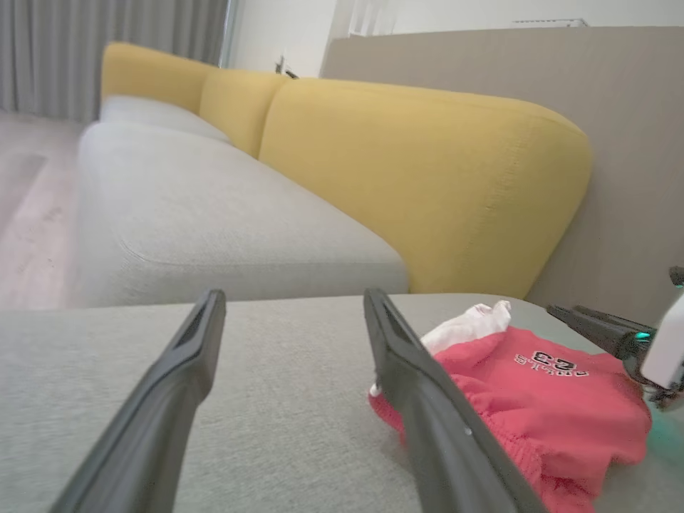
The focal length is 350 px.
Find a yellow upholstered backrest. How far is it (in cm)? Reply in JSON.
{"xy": [451, 168], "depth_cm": 68.2}
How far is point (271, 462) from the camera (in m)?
0.178
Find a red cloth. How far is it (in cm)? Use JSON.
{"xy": [549, 421], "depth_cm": 18.9}
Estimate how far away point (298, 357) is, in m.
0.266
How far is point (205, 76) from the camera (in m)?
2.346
